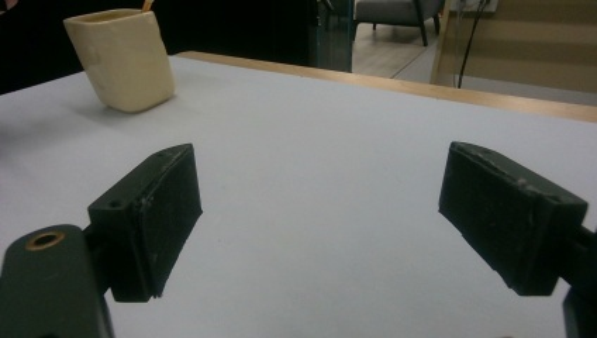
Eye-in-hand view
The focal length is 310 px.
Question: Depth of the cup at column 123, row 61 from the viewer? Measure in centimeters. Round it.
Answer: 36

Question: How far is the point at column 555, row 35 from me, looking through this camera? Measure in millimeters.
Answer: 1168

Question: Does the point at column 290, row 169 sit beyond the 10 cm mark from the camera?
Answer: Yes.

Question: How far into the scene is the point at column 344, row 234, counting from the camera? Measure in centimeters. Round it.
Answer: 21

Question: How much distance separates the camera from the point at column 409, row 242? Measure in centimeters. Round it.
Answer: 20

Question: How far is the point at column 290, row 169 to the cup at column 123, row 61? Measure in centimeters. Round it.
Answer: 25

